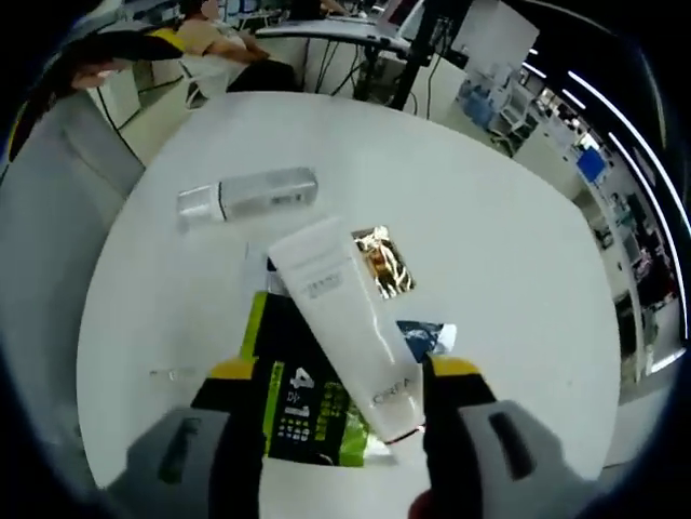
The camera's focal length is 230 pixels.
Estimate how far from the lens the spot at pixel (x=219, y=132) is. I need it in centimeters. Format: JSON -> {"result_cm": 24}
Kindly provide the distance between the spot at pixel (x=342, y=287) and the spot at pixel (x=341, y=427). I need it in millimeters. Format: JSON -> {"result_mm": 97}
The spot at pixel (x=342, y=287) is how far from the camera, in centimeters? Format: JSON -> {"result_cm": 14}
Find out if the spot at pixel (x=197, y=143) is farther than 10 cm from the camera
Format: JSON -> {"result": true}
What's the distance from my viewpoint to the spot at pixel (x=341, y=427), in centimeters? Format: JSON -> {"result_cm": 12}
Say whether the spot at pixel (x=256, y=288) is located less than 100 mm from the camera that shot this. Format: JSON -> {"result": false}
